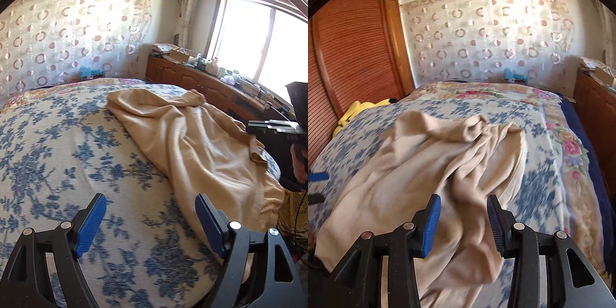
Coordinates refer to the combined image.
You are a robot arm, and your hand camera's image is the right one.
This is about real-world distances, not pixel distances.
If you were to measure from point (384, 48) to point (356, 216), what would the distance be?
143.5 cm

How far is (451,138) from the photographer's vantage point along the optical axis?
22.8 centimetres

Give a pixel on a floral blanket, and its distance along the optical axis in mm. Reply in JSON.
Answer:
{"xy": [488, 92], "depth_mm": 1075}

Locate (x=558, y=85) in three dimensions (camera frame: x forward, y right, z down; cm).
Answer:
(153.3, 131.6, -96.7)

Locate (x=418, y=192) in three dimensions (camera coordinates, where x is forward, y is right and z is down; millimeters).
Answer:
(174, -55, 48)

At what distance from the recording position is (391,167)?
21.1 centimetres

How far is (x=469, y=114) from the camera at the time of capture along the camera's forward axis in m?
0.376

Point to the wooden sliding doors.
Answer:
(334, 71)

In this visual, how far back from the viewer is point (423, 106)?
0.445 meters

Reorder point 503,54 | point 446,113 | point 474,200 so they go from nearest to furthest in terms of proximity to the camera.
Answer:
point 474,200 < point 446,113 < point 503,54

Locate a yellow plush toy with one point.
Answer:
[358,111]

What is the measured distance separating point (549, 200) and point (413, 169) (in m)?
0.186

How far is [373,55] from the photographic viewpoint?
85.7cm

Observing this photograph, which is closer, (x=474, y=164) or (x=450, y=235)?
(x=450, y=235)

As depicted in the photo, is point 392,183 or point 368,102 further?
point 368,102

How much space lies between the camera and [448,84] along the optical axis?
1313mm

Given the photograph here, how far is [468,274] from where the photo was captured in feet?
0.336

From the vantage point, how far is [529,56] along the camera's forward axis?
146.4 cm

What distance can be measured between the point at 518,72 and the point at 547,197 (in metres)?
2.017

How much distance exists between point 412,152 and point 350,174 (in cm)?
17.9
